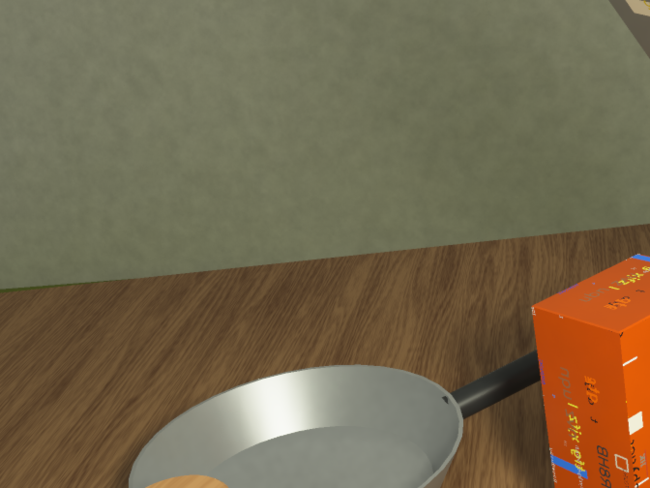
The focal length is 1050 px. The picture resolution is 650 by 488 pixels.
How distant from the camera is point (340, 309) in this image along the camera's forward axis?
1.088m

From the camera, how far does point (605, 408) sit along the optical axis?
1.860 feet

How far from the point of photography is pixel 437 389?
786mm

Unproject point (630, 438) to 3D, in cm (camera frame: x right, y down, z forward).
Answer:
(16.3, 10.4, 55.8)

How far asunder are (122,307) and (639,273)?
0.740 m

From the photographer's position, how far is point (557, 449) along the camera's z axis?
2.015ft

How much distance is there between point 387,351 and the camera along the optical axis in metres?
0.969

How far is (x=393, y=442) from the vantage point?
80.5 centimetres

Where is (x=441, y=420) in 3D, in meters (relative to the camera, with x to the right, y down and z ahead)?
(0.086, 0.130, 0.770)

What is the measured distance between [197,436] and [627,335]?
0.393 metres

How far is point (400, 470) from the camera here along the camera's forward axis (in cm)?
76.5

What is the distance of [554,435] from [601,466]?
0.117ft

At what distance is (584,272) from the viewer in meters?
1.060

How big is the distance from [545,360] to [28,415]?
22.22 inches

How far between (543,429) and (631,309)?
0.250 metres

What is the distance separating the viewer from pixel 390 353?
964 mm

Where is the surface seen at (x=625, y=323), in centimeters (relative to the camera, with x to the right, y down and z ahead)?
(15.7, 4.2, 54.6)
